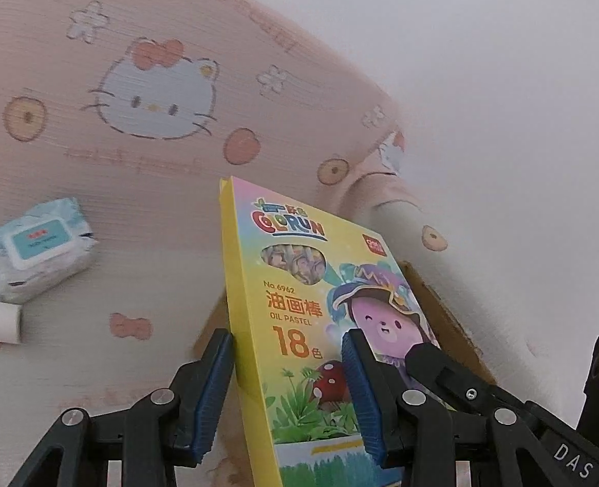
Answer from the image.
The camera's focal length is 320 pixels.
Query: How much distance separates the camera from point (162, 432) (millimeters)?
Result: 63
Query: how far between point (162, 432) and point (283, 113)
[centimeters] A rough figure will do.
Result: 53
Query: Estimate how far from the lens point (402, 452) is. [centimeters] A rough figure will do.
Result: 6
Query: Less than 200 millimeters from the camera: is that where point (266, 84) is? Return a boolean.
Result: False
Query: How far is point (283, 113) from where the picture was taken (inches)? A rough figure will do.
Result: 20
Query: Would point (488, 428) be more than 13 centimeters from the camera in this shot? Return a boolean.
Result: False
